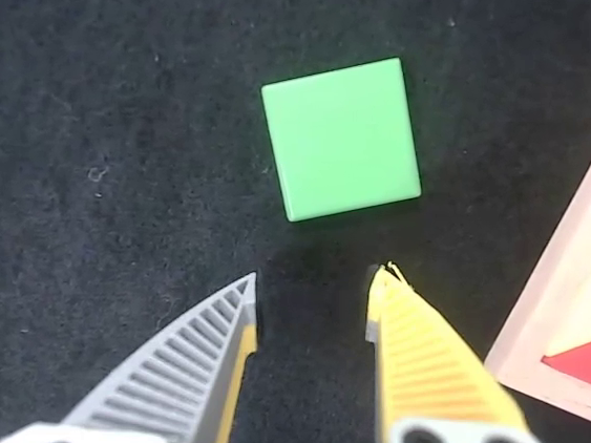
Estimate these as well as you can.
Query: The surface at column 520, row 371 or the surface at column 209, row 344: which one is nearer the camera?
Result: surface at column 209, row 344
Query: Which one is farther, camera-wise: the surface at column 311, row 227 or the surface at column 104, row 430?
Result: surface at column 311, row 227
Query: From the viewpoint of this shot, is the surface at column 321, row 303 under 80 mm away? Answer yes or no.
Result: No
